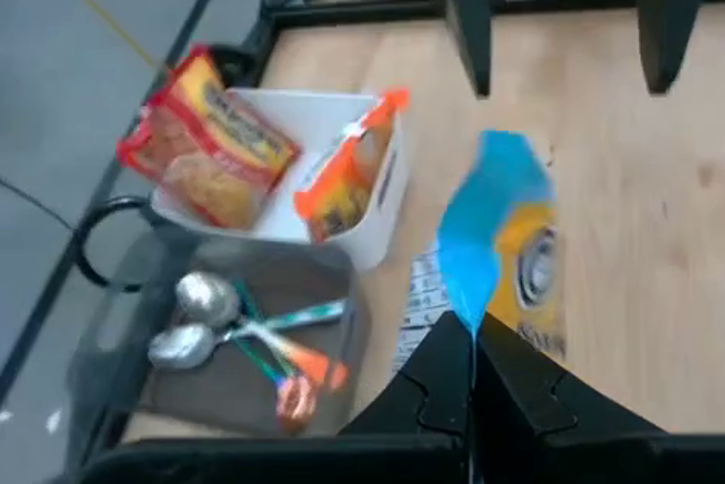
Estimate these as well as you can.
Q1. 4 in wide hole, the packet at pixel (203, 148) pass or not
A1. nope

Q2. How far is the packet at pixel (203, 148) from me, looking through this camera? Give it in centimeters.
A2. 41.9

